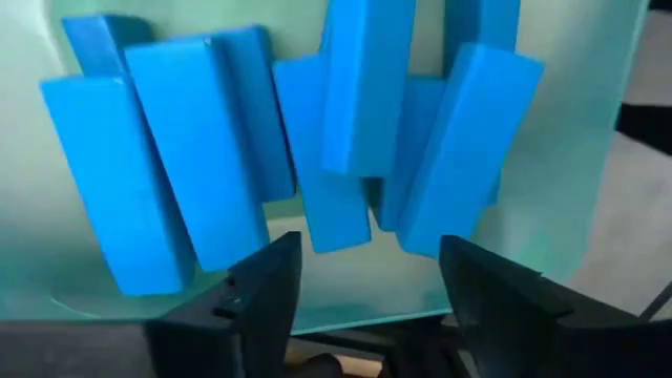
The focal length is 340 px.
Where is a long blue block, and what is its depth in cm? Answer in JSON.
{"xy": [179, 67], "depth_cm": 9.2}
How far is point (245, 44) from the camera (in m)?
0.105
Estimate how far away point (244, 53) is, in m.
0.105
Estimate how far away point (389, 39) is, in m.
0.095
